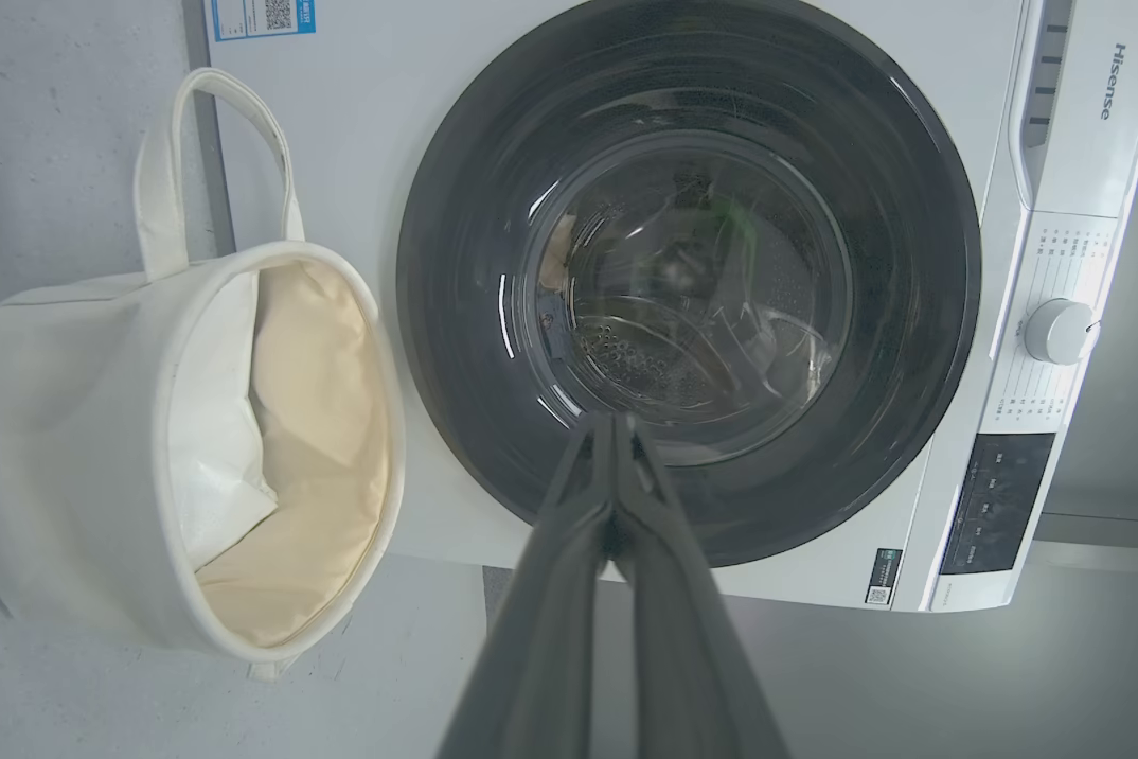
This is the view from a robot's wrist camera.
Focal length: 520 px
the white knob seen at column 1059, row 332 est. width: 4.8 cm
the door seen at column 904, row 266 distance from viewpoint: 39.1 cm
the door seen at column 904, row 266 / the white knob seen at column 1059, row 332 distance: 14.2 cm
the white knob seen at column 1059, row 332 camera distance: 40.3 cm
